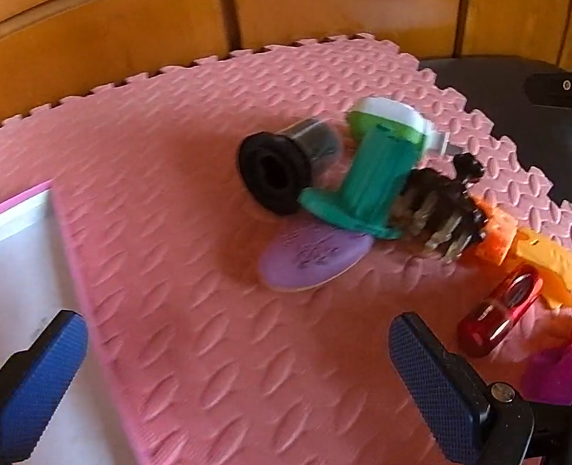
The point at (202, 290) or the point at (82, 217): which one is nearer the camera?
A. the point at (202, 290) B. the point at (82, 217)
A.
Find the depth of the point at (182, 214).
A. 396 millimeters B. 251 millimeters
B.
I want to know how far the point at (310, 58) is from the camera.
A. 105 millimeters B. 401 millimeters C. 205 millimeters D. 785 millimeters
B.
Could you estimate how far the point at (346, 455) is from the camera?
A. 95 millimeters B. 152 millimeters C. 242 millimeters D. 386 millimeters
B.
